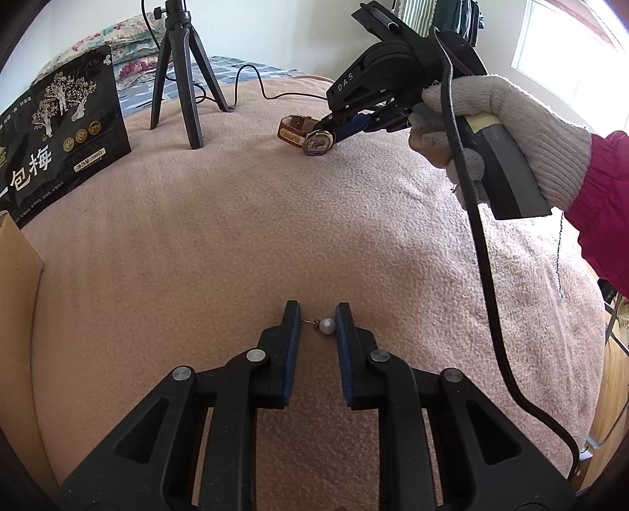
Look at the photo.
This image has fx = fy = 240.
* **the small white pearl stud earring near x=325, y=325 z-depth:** 116 mm
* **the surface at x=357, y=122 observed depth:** 217 mm
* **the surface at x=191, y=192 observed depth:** 175 mm
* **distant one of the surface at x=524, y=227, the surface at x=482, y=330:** The surface at x=524, y=227
